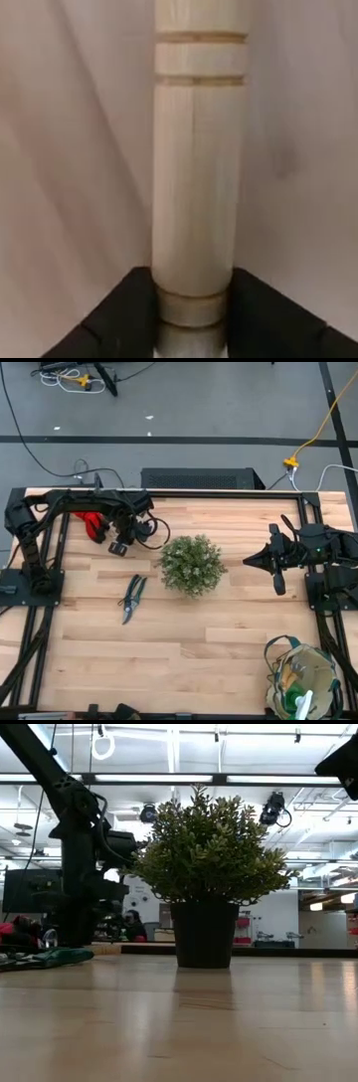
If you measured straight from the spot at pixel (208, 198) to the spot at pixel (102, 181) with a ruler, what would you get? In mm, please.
29
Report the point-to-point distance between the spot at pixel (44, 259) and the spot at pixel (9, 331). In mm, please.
22
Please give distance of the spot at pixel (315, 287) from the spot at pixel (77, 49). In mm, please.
78
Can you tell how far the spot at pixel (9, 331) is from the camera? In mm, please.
111
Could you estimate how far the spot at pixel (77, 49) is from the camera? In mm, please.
99
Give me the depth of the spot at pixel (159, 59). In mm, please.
86
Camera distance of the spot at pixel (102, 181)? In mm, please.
105
